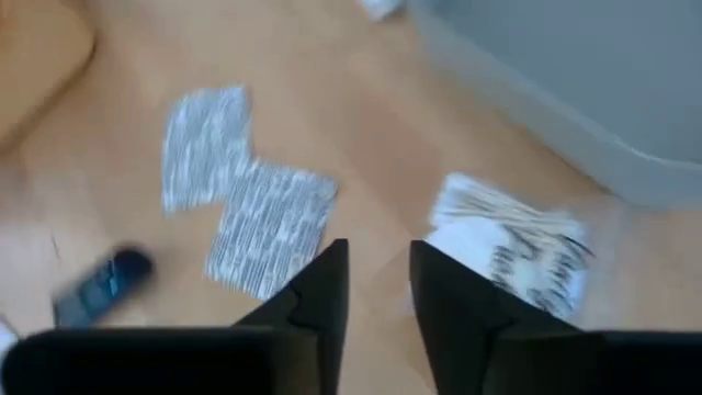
[INFO] lateral correction for the paired blister packs: Left.
[INFO] the printed white packet side relative to gripper (left/right): Right.
[INFO] TCP to the printed white packet along tool axis: 0.072 m.
[INFO] TCP approach distance the paired blister packs: 0.142 m.
